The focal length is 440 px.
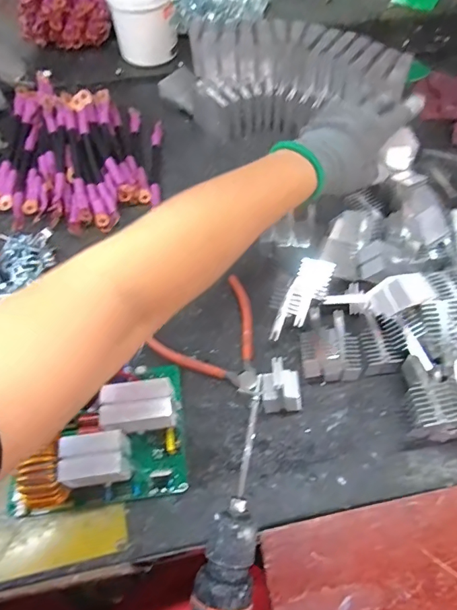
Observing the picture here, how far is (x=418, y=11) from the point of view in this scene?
82.1 centimetres

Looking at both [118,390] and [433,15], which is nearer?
[118,390]

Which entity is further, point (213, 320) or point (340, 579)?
point (213, 320)

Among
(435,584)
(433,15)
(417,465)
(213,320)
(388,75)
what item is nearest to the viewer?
(435,584)

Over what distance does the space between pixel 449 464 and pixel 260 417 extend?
0.577ft

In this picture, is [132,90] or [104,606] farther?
[132,90]

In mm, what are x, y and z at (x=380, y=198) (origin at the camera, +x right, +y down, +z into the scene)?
(190, -132, 548)

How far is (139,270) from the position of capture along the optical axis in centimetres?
27.4

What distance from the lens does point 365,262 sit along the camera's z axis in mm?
430

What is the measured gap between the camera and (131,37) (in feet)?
2.336

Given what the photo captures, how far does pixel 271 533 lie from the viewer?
355 millimetres

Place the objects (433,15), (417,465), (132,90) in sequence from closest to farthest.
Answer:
(417,465) → (132,90) → (433,15)

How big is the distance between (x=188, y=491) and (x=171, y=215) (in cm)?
23.8

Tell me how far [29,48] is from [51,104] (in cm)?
24.8

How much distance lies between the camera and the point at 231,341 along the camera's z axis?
0.459 metres

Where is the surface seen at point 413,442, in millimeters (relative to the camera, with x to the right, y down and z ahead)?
(172, 128, 395)

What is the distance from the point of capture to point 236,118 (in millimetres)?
623

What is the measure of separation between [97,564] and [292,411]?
20.9 centimetres

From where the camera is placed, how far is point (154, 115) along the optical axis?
0.667m

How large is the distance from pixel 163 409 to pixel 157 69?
2.033 ft

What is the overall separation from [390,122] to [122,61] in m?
0.491

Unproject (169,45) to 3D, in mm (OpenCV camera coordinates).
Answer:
(-93, -413, 737)

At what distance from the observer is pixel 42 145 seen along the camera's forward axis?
604 millimetres
